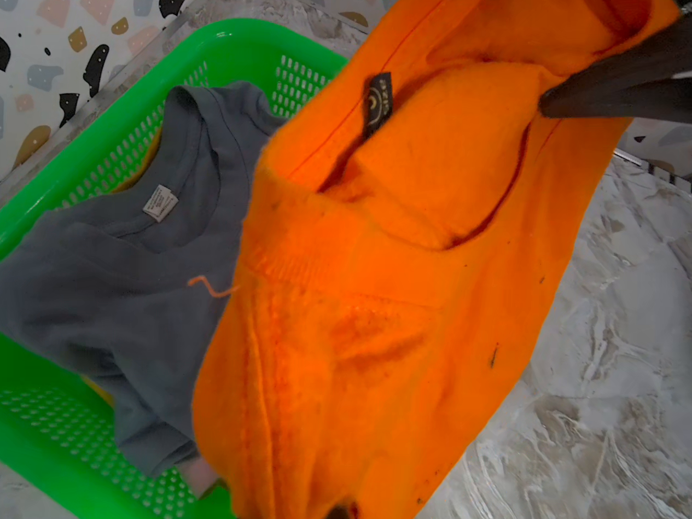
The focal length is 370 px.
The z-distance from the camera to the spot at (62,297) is 19.8 cm.
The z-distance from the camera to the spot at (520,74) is 16.2 cm.
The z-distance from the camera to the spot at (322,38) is 51.1 cm.
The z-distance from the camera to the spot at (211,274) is 26.4 cm.
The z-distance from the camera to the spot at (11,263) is 18.7 cm.
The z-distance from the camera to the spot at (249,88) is 32.5 cm.
